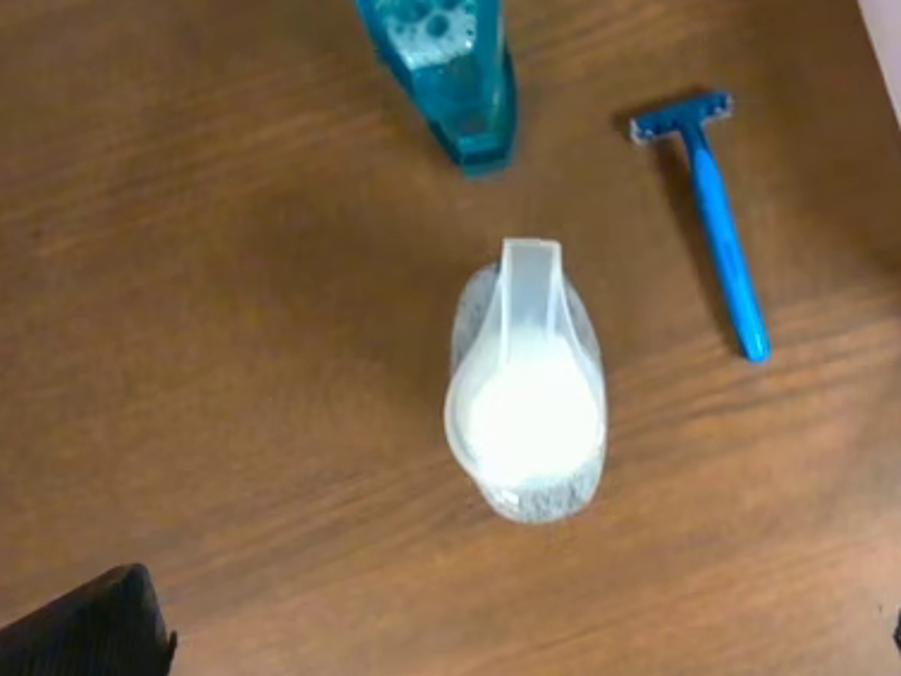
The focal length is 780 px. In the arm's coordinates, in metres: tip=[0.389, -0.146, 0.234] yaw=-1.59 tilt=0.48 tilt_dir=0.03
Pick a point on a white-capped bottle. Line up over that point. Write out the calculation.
White-capped bottle: pixel (526, 395)
Where the gripper would land: (545, 486)
Error right in the picture ≈ -0.004 m
Error up in the picture ≈ 0.021 m
Picture right, in the arm's axes = (cos(yaw), sin(yaw)) = (cos(-1.59), sin(-1.59)) = (-0.019, -1.000)
Picture up, in the arm's axes = (-sin(yaw), cos(yaw)) = (1.000, -0.019)
Move = error right × picture right + error up × picture up = -0.004 × (-0.019, -1.000) + 0.021 × (1.000, -0.019) = (0.021, 0.004) m
Goal = tip + move = (0.389, -0.146) + (0.021, 0.004) = (0.410, -0.142) m
Length of the move = √(0.021² + 0.004²) = 0.021 m
Lined up before moving (within 0.02 m)? 0.021 ≥ 0.02, so no
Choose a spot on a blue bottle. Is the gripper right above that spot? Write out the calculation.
Blue bottle: pixel (431, 29)
Where the gripper would land: (545, 486)
Error right in the picture ≈ -0.031 m
Error up in the picture ≈ 0.113 m
Picture right, in the arm's axes = (cos(yaw), sin(yaw)) = (cos(-1.59), sin(-1.59)) = (-0.019, -1.000)
Picture up, in the arm's axes = (-sin(yaw), cos(yaw)) = (1.000, -0.019)
Move = error right × picture right + error up × picture up = -0.031 × (-0.019, -1.000) + 0.113 × (1.000, -0.019) = (0.114, 0.029) m
Goal = tip + move = (0.389, -0.146) + (0.114, 0.029) = (0.503, -0.117) m
Length of the move = √(0.114² + 0.029²) = 0.118 m
Lined up (within 0.02 m)? 0.118 ≥ 0.02, so no
